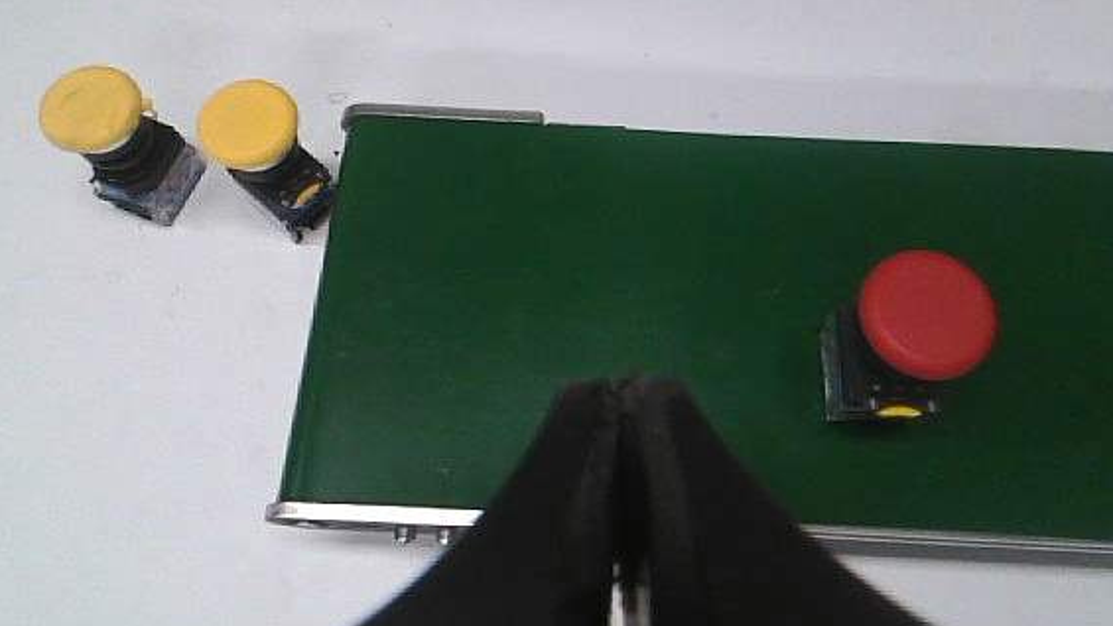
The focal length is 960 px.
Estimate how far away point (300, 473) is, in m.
0.32
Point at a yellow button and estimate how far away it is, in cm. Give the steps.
Position in the image: (247, 128)
Edge pixels: (199, 124), (296, 124)
Apparent size = 296 - 199 = 97 px
True size ~ 3.6 cm
Distance from the camera = focal length * true size / apparent size = 960 * 3.6 / 97 = 35.6 cm
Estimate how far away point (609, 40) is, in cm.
47.7
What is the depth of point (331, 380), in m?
0.34
